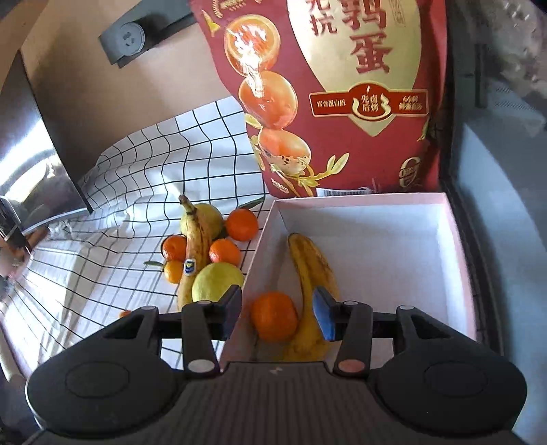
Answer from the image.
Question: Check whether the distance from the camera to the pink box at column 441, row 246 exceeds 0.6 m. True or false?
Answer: False.

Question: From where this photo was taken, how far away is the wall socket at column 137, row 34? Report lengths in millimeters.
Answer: About 258 mm.

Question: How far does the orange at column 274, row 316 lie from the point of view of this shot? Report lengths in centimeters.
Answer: About 22.2 cm.

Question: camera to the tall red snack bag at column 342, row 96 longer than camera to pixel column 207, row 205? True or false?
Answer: False.

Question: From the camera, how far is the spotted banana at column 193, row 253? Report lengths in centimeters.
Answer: About 31.8 cm.

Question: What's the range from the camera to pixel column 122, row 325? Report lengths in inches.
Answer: About 2.7 in.

